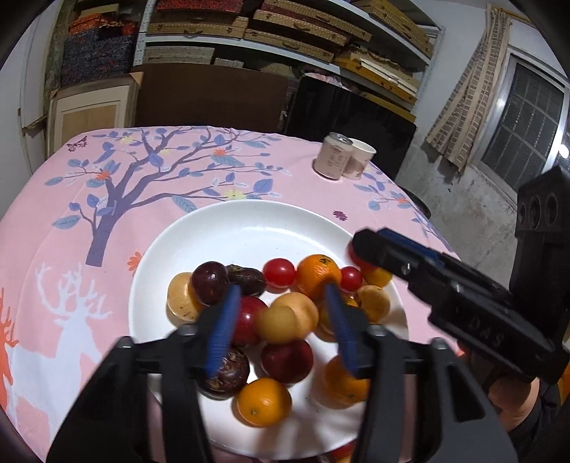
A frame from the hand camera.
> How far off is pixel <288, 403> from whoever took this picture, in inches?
4.4 in
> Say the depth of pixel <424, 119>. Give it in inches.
50.1 in
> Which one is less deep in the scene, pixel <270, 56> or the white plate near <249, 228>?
the white plate near <249, 228>
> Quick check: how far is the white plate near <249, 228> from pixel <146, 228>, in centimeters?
12.3 cm
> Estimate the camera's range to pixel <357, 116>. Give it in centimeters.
117.1 cm
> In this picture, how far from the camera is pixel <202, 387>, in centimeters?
11.3 cm
